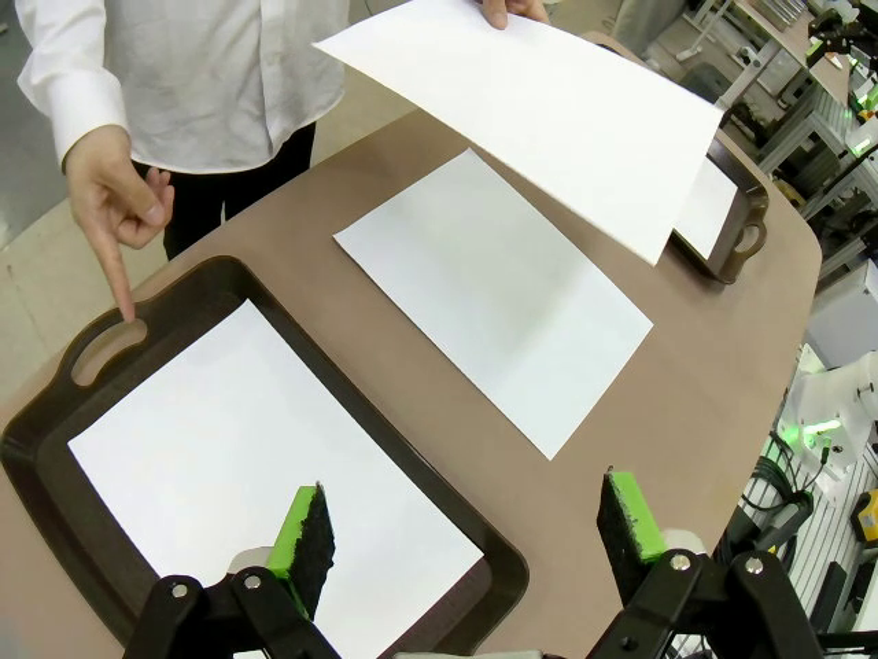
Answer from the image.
the paper located at x=501, y=291 distance to camera ... 493 millimeters.
real length of the paper located at x=501, y=291 ... 294 millimeters.
